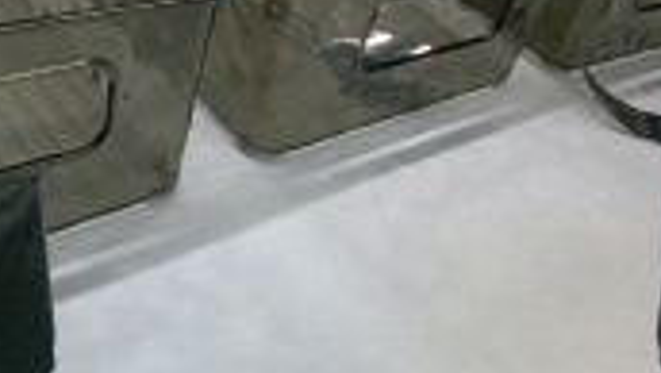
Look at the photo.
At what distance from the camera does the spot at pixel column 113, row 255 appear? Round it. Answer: 25cm or so.
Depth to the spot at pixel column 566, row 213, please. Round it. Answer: About 32cm.
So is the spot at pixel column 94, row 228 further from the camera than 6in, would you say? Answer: Yes
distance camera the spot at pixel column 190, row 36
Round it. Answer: 23cm from the camera.
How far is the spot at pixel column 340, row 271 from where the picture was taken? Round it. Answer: Its depth is about 27cm.
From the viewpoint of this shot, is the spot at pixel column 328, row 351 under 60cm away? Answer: Yes
